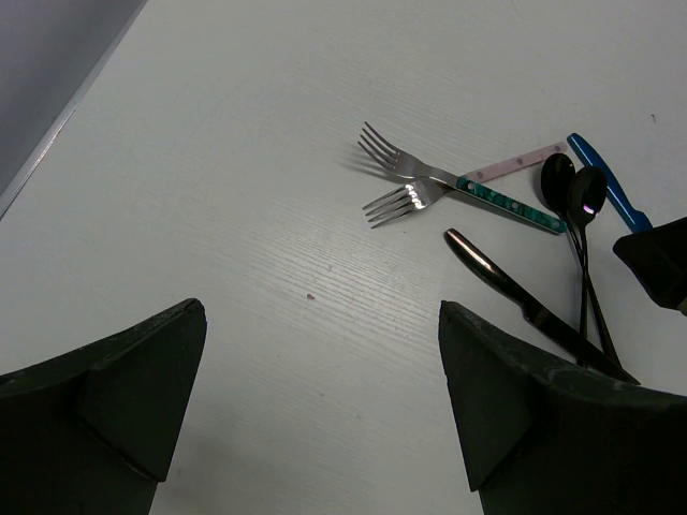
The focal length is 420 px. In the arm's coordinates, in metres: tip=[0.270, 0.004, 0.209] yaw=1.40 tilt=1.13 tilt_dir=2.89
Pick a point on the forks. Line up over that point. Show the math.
Forks: pixel (424, 192)
Going straight down, the gripper lands at: (288, 340)
Error right in the picture ≈ 0.115 m
Error up in the picture ≈ 0.132 m
Picture right, in the arm's axes = (cos(yaw), sin(yaw)) = (cos(1.40), sin(1.40)) = (0.170, 0.985)
Picture up, in the arm's axes = (-sin(yaw), cos(yaw)) = (-0.985, 0.170)
Move = error right · picture right + error up · picture up = 0.115 · (0.170, 0.985) + 0.132 · (-0.985, 0.170) = (-0.110, 0.136) m
New position = tip + move = (0.270, 0.004) + (-0.110, 0.136) = (0.160, 0.140) m
Length of the move = √((-0.110)² + 0.136²) = 0.175 m
Lined up to begin with (within 0.02 m)? 0.175 ≥ 0.02, so no
